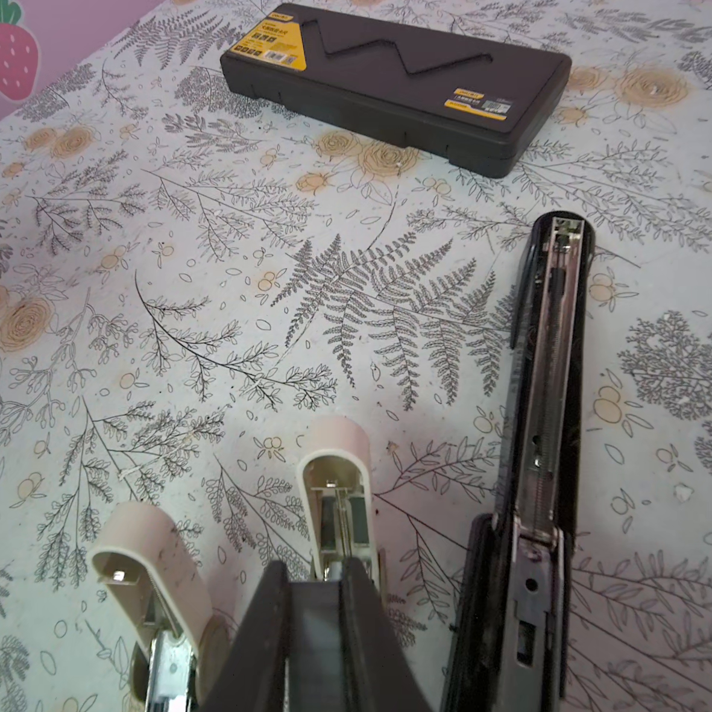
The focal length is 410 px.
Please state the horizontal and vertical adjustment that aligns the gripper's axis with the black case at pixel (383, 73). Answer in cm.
right 5.2 centimetres, then up 12.2 centimetres
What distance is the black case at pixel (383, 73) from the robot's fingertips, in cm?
30.1 centimetres
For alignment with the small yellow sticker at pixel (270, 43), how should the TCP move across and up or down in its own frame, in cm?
left 3.0 centimetres, then up 14.8 centimetres
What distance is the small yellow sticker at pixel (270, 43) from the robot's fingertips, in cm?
36.5 centimetres
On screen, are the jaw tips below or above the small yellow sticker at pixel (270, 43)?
below
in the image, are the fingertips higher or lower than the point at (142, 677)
higher
